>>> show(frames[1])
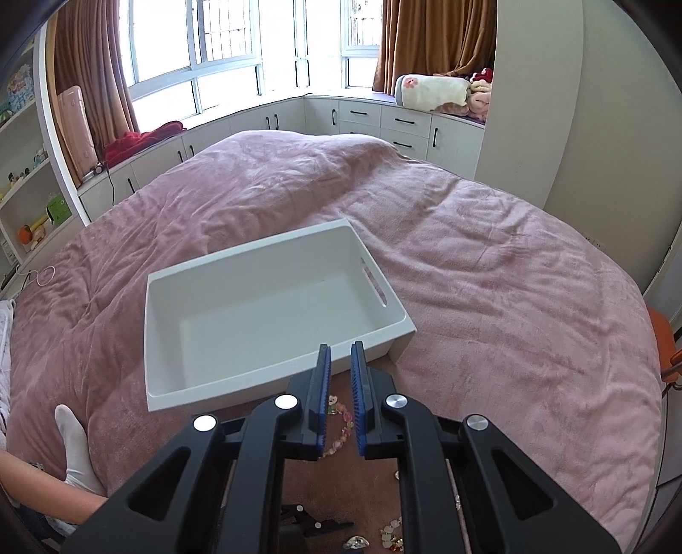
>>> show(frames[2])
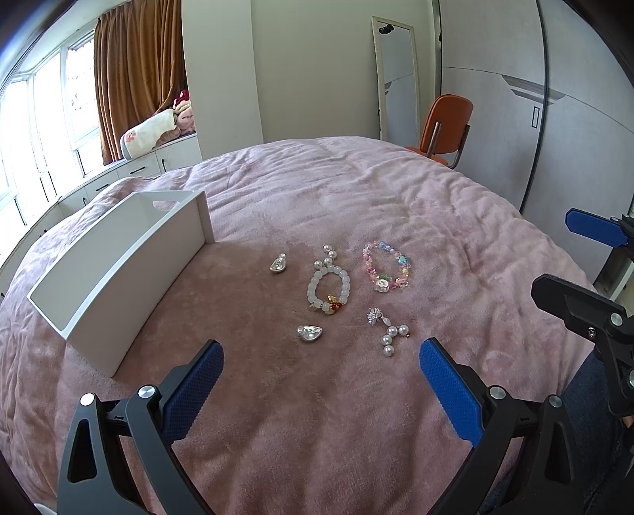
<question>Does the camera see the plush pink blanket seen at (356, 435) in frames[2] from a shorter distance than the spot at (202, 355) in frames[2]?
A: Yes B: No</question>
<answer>B</answer>
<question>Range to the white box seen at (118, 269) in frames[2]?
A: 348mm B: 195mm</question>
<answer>B</answer>
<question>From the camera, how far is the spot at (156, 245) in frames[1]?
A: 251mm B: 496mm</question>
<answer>B</answer>
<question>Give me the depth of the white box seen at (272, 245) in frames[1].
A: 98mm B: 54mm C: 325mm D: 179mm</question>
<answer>C</answer>
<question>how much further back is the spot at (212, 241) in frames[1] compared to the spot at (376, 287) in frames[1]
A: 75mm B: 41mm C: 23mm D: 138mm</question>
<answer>A</answer>
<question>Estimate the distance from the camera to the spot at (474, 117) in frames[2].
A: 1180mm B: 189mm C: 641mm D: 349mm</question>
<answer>A</answer>
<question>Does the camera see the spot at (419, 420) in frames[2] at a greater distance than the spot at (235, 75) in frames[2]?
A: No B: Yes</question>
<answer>A</answer>
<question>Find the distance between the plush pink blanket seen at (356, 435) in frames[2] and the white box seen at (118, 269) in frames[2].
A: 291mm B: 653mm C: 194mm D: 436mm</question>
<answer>A</answer>
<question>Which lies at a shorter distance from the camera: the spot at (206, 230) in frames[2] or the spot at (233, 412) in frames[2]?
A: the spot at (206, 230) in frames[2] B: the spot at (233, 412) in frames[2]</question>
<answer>B</answer>
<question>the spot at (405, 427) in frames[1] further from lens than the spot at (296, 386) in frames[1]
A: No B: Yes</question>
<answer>A</answer>
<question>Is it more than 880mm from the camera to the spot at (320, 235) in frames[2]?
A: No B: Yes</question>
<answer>A</answer>
